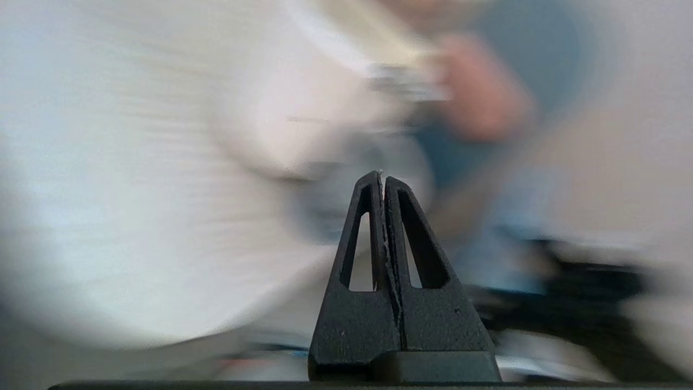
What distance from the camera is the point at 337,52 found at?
1.337 feet

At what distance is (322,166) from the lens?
0.548 metres

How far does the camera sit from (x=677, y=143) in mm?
786

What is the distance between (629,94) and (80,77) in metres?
1.080

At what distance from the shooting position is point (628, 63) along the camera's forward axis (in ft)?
2.638

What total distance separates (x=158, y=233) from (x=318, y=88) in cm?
27.1

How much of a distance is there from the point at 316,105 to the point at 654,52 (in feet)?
2.628

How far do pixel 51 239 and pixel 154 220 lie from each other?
103 millimetres

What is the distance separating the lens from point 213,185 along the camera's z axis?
1.724 feet

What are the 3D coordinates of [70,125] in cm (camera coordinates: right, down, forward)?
(-36.1, -9.3, 45.4)

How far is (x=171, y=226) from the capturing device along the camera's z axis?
1.501 ft

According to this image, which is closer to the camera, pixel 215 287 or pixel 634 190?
pixel 215 287

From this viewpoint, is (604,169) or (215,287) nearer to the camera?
(215,287)

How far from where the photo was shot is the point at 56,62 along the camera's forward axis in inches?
19.41

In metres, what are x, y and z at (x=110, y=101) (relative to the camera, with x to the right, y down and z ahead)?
(-0.345, -0.140, 0.508)

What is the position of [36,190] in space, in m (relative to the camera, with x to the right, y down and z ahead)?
(-0.349, -0.008, 0.392)

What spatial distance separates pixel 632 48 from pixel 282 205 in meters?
0.849

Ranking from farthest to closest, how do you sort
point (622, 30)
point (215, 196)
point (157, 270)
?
point (622, 30) > point (215, 196) > point (157, 270)

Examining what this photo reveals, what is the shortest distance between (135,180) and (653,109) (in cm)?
103.7

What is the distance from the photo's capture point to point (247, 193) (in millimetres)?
550

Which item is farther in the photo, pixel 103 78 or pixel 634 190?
pixel 634 190

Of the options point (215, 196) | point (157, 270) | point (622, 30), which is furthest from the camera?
point (622, 30)

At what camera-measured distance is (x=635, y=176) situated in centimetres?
84.5
